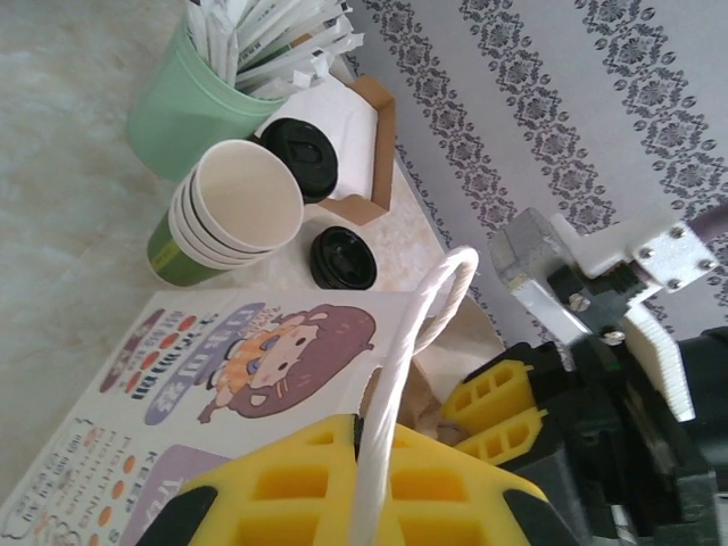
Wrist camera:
From the loose black lid at <344, 257> to pixel <278, 460> it is 49.7 centimeters.
Seen from the camera, the round black lid at <302, 154> lies at a depth of 43.3 centimeters.
Of the cardboard napkin box at <358, 137> and the loose black lid at <344, 257>, the one farther from the camera is the cardboard napkin box.
In camera coordinates, pixel <197, 231> has a depth of 32.3 centimeters.
The range from the camera to pixel <84, 370> is 36.5 centimeters.
The estimated distance from the round black lid at <302, 154> to pixel <291, 251> is 14.3 centimeters.
Between pixel <291, 251> and pixel <77, 211>, the nearer to the camera turns out to be pixel <77, 211>.
